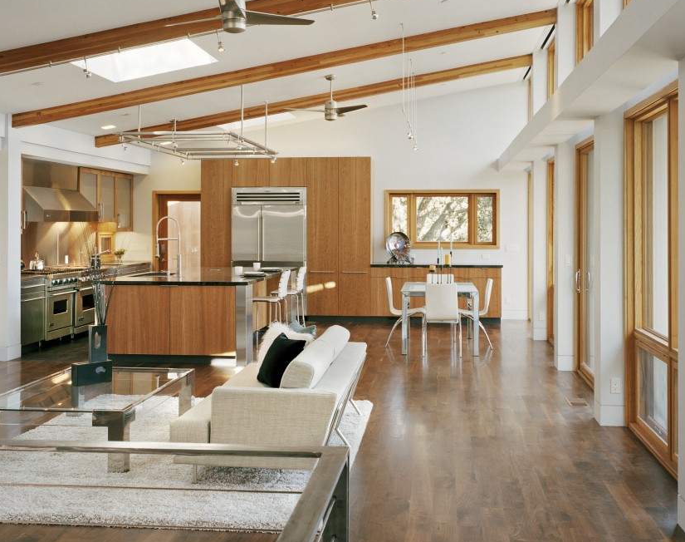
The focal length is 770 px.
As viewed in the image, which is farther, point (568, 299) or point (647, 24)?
point (568, 299)

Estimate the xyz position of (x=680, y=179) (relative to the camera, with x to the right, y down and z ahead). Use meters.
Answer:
(1.56, -0.42, 3.50)

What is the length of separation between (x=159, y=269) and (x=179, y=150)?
4.79 meters

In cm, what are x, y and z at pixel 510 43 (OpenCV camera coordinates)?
(203, -275, 920)

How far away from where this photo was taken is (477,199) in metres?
12.2

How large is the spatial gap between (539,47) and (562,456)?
6069 millimetres

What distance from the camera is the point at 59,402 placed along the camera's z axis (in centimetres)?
474

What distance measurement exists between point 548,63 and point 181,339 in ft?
17.3

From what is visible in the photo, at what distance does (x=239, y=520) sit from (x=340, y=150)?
30.1 feet

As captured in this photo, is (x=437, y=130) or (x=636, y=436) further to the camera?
(x=437, y=130)

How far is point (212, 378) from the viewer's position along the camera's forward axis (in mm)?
7259

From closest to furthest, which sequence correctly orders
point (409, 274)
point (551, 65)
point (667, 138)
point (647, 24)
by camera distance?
1. point (647, 24)
2. point (667, 138)
3. point (551, 65)
4. point (409, 274)

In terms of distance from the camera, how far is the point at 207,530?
3553 millimetres

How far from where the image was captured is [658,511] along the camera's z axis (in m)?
3.82

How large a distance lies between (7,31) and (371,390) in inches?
159

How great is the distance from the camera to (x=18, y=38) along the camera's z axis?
5.81 metres

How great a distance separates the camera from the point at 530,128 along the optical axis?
763cm

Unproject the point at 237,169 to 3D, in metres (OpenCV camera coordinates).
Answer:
(-1.63, -1.56, 11.84)

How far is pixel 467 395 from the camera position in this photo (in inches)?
259

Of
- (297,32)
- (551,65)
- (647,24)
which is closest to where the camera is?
(647,24)

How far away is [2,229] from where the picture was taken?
8365 mm

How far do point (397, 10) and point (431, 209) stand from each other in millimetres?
5674

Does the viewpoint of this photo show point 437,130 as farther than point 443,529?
Yes
